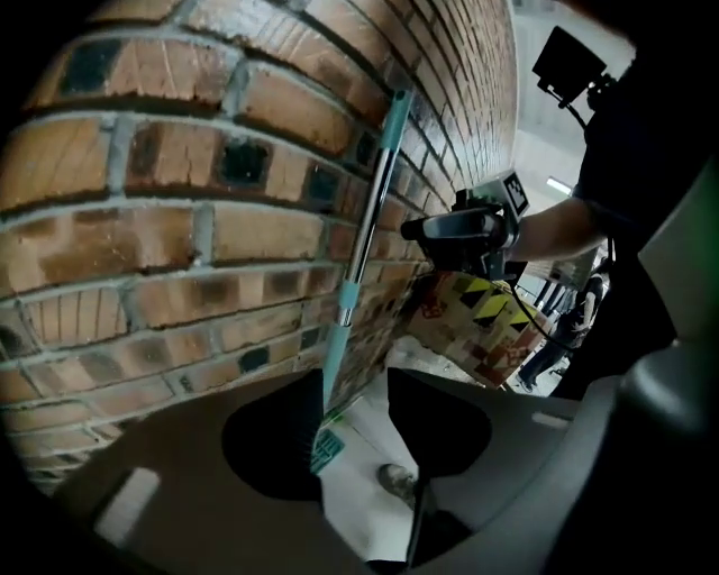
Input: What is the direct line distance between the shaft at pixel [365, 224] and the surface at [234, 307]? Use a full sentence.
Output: The vector from the shaft at pixel [365, 224] to the surface at [234, 307] has a length of 0.171 meters.
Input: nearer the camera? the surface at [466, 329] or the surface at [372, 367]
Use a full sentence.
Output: Of the surface at [372, 367] and the surface at [466, 329], the one nearer the lens is the surface at [466, 329].
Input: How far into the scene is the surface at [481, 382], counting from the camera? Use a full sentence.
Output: Looking through the camera, the surface at [481, 382] is about 0.468 meters away.
